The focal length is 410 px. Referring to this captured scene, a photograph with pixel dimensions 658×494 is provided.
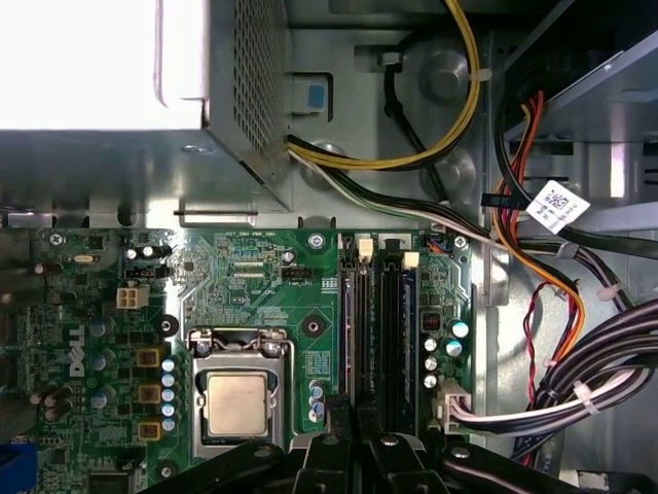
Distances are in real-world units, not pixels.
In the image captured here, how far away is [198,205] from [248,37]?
10.0 centimetres

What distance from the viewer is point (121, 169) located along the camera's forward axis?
0.331 ft

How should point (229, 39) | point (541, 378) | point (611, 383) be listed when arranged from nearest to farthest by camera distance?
point (229, 39) < point (611, 383) < point (541, 378)

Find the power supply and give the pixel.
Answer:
(247,73)

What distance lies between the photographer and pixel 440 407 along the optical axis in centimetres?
18.7

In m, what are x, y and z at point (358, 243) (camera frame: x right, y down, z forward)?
(0.015, -0.004, 0.196)

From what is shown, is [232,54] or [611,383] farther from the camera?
[611,383]

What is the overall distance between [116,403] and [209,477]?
0.140 m

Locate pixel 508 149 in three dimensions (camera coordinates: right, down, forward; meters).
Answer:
(0.093, -0.052, 0.209)

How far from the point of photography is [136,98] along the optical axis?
65 millimetres

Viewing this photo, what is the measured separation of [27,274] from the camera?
0.204 metres

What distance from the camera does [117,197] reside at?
6.19 inches

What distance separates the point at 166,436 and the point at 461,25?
0.231 m

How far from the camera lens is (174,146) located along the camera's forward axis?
0.077 metres

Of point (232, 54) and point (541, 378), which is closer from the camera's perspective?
point (232, 54)

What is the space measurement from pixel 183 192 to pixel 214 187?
0.023 metres

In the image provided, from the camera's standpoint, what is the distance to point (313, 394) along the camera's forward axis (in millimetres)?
199

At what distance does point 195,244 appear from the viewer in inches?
8.15
